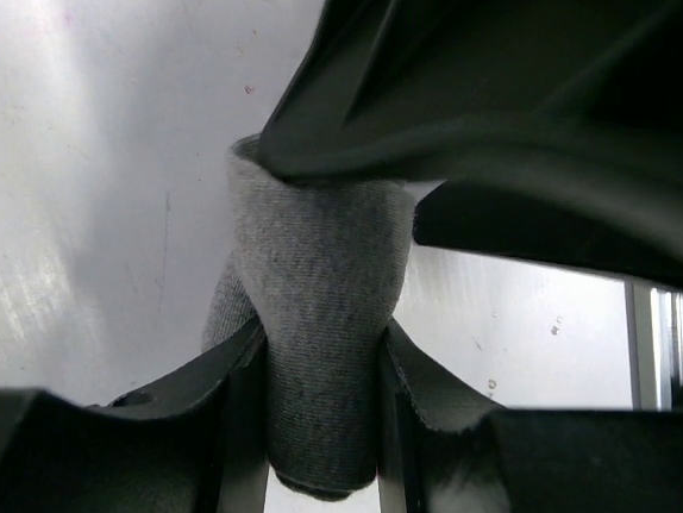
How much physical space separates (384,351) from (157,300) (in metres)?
0.075

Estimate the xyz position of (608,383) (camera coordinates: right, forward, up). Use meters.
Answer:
(0.130, 0.223, -0.062)

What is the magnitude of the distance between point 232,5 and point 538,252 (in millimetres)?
114

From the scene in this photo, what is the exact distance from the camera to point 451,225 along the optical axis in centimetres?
13.9

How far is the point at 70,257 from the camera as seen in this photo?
0.132m

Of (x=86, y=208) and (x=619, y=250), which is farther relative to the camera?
(x=86, y=208)

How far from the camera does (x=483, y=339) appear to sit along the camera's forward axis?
19.1 cm

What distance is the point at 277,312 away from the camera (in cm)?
11.2

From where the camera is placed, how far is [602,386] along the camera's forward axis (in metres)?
0.221

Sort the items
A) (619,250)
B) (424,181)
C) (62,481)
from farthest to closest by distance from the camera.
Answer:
(619,250)
(424,181)
(62,481)

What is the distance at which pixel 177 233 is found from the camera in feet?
0.465

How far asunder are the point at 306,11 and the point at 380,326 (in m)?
0.103

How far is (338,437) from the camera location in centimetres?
10.9

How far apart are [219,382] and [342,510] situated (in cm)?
12.0

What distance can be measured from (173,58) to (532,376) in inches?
7.32

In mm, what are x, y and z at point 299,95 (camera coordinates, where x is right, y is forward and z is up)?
(-9, 101, 35)

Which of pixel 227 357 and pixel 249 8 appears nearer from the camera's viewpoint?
pixel 227 357

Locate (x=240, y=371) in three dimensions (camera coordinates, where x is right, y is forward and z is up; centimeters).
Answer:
(-2.0, 9.4, -2.3)

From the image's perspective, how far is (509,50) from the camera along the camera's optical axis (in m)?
0.061

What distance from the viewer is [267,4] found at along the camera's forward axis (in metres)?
0.144

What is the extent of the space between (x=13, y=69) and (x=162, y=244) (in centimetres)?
5.9

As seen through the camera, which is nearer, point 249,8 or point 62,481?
point 62,481

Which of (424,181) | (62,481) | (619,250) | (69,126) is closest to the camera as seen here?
(62,481)
